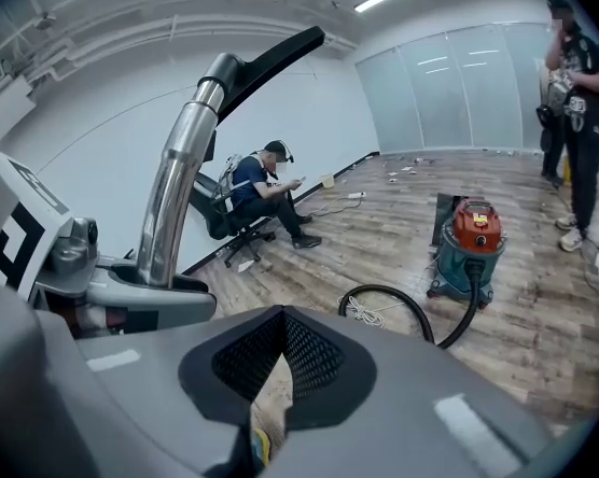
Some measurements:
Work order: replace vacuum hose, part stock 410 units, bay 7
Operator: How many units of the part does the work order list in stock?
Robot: The work order lists 410 units in stock.
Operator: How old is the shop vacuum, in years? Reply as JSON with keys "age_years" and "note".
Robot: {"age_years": null, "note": "can't tell the vacuum's age from the photo"}
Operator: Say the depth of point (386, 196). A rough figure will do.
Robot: 6 feet.
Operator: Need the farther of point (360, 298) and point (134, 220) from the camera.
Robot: Point (134, 220).
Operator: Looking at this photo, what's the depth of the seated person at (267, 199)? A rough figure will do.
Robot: 4 feet.
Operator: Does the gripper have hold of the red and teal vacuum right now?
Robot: No, the vacuum is standing on the floor away from the gripper.
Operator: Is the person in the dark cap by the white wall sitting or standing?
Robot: Sitting on a chair
